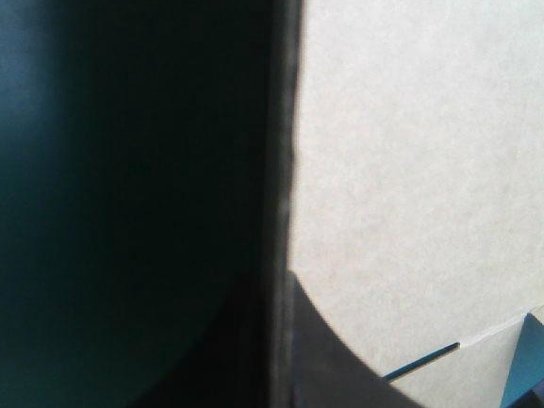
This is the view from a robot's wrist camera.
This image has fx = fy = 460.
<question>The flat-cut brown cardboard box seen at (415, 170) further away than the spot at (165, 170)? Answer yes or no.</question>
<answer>yes</answer>
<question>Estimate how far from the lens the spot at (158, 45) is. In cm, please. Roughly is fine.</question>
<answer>approximately 11 cm</answer>
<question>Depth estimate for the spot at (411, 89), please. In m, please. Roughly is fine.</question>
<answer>approximately 0.17 m</answer>
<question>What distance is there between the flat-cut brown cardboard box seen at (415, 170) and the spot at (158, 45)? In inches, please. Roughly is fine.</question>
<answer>approximately 4 in</answer>
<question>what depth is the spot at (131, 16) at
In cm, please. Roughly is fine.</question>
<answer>approximately 11 cm</answer>
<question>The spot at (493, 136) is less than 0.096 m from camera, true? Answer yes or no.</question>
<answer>no</answer>
